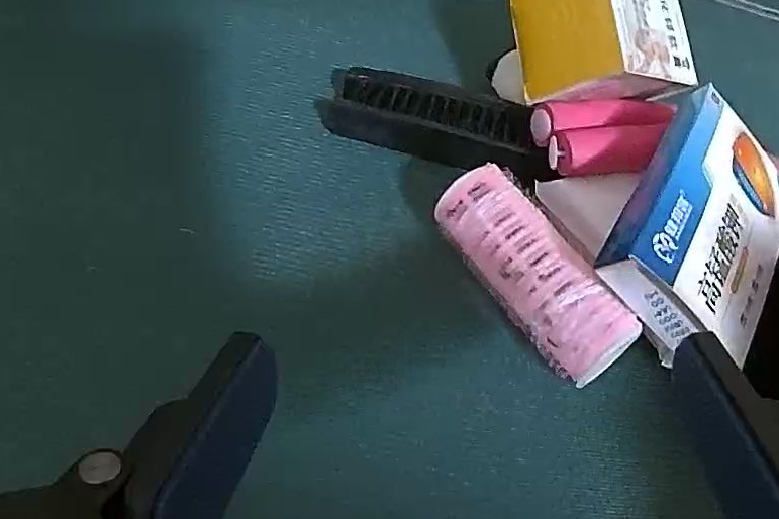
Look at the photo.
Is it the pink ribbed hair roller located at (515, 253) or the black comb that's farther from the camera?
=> the black comb
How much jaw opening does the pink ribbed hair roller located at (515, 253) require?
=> 2.5 centimetres
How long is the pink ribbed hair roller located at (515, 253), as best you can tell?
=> 7.0 centimetres
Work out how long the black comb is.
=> 7.5 centimetres
